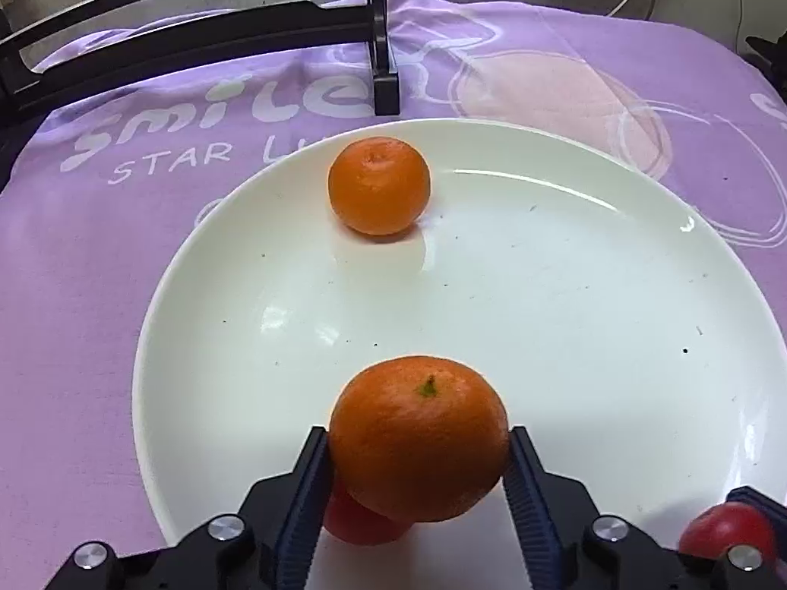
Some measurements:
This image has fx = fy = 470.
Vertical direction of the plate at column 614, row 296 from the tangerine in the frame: up
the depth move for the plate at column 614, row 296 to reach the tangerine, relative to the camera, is closer
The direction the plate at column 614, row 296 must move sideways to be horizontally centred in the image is left.
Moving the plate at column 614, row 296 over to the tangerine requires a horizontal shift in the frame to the left.
